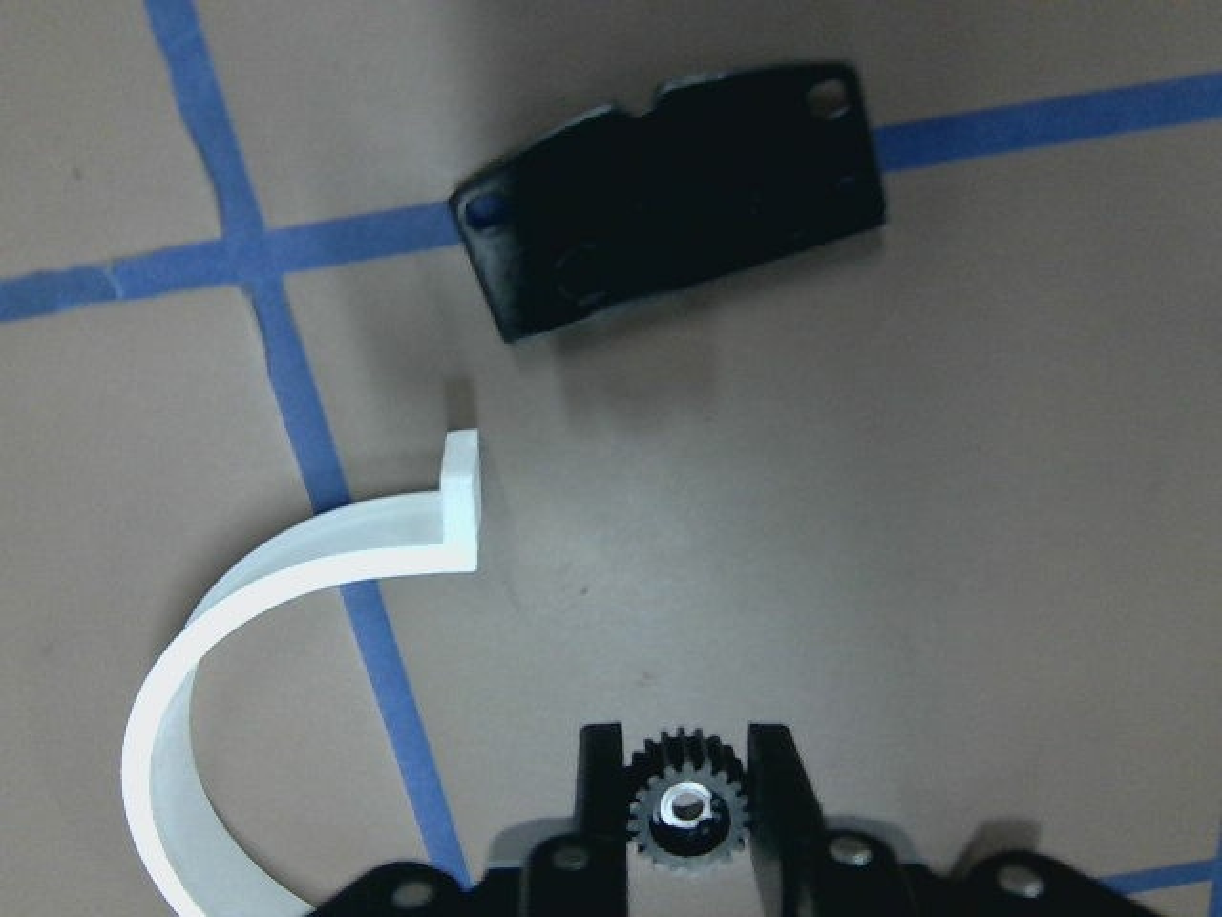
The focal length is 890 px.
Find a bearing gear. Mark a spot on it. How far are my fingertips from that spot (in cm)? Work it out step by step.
Where the fingertips would meet: pixel (684, 779), depth ~ 16.0 cm
Bearing gear: pixel (690, 803), depth ~ 15.2 cm
Forward = object depth - fingertip depth = 15.2 - 16.0 = -0.8 cm
Right of the fingertips ~ 0.0 cm
Down from the fingertips ~ 0.1 cm
Straight-line distance = sqrt(forward**2 + right**2 + down**2) = sqrt((-0.8)**2 + 0.0**2 + 0.1**2) = 0.8 cm
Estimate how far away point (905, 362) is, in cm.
21.3
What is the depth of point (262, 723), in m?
0.242
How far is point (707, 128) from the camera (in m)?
0.180
